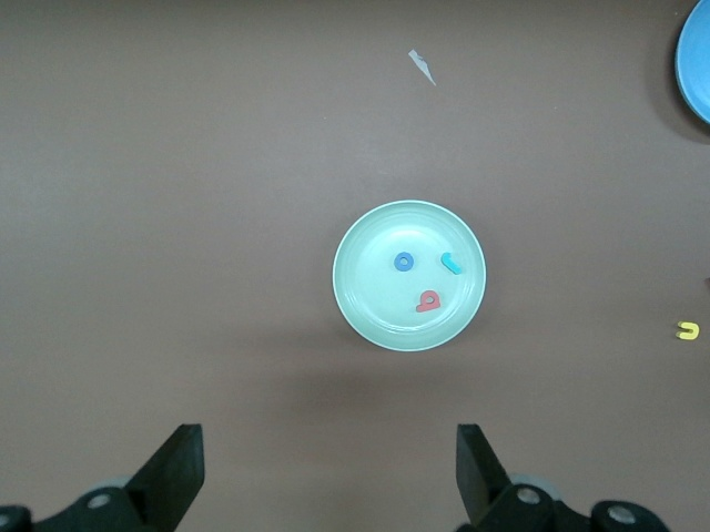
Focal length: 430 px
[request] The blue plate at (x=407, y=265) — how far ahead of the fingertips along the approach axis?
[reply] About 41.2 cm.
[request] how to center the jaws on the blue plate at (x=407, y=265)? left or right, up or down, how much
[reply] 7.5 cm to the right, 3.3 cm up.
